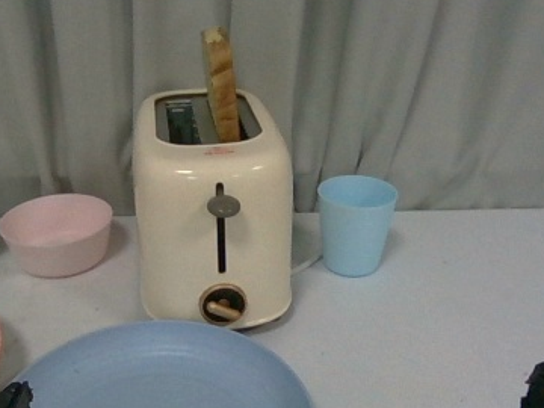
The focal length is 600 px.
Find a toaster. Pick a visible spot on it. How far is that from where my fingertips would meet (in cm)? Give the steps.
Where the fingertips would meet: pixel (250, 385), depth: about 10.0 cm
Toaster: pixel (213, 201), depth: about 45.0 cm
Forward = object depth - fingertip depth = 45.0 - 10.0 = 35.0 cm
Right of the fingertips: about 0.0 cm
Down from the fingertips: about -5.9 cm
Total distance = sqrt(forward^2 + right^2 + down^2) = sqrt(35.0^2 + 0.0^2 + (-5.9)^2) = 35.5 cm
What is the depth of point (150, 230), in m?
0.489
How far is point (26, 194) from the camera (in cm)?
70.1
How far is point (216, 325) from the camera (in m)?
0.507
